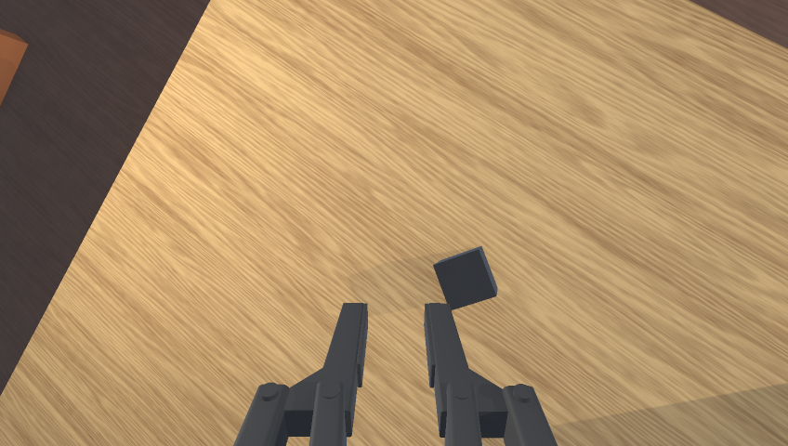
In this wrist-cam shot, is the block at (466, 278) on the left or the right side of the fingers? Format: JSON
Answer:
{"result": "right"}
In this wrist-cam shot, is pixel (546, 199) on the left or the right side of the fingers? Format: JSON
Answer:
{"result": "right"}
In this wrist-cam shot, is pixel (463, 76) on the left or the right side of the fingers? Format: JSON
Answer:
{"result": "right"}
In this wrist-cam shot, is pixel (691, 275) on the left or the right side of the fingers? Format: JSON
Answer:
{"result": "right"}
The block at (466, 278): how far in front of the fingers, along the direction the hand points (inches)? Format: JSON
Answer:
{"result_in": 7.1}
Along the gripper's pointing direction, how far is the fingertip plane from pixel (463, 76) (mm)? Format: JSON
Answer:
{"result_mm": 296}
